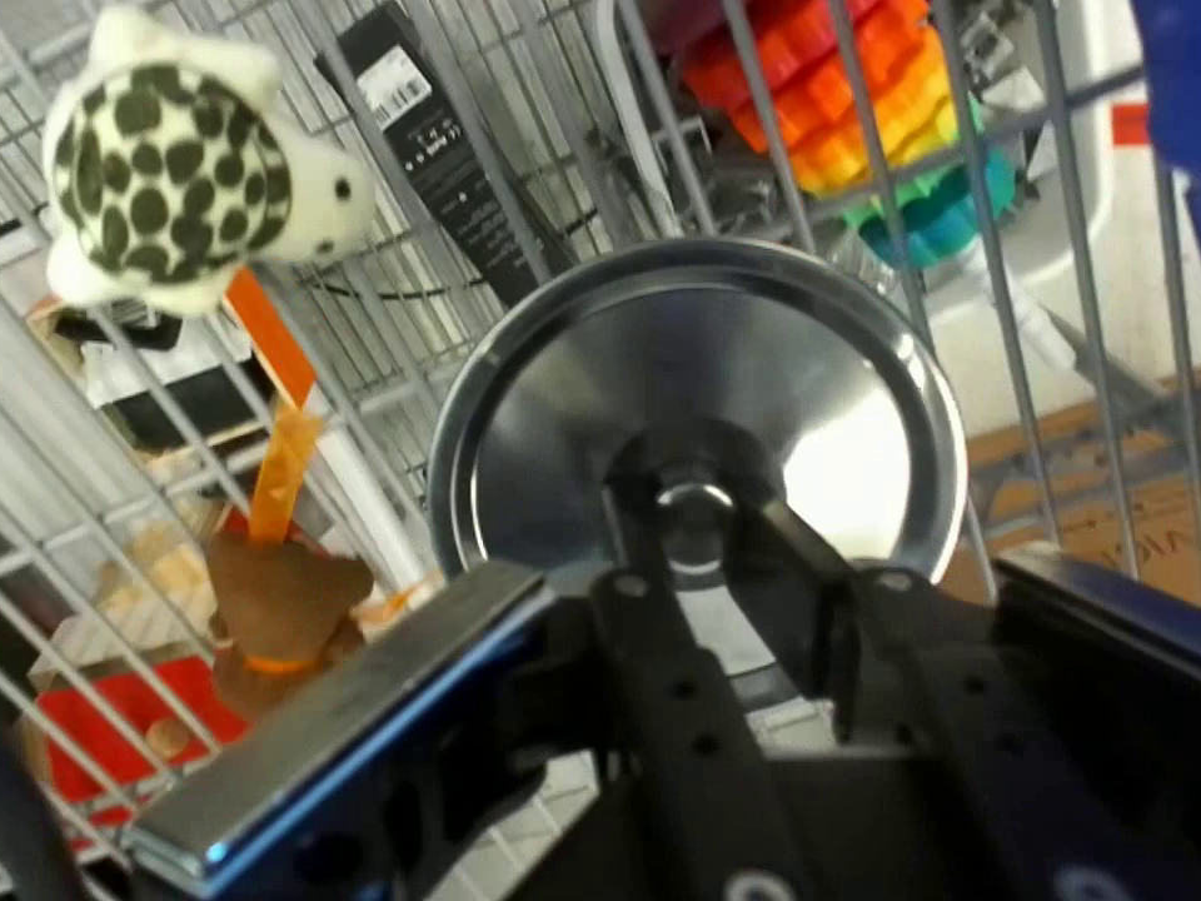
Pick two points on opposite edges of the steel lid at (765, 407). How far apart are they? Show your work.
Physical span ~ 10.0 cm
Edge pixels: (445, 407), (956, 408)
Span in the image = sqrt((956 - 445)**2 + (408 - 407)**2) = 511 px
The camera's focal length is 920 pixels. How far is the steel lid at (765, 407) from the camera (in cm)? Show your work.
Depth = focal length * physical span / span in the image = 920 * 10.0 / 511 = 18.0 cm
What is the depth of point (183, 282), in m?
0.199
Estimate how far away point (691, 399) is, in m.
0.182
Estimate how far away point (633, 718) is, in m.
0.092
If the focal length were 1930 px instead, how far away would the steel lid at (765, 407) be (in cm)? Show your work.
Depth = focal length * physical span / span in the image = 1930 * 10.0 / 511 = 37.8 cm
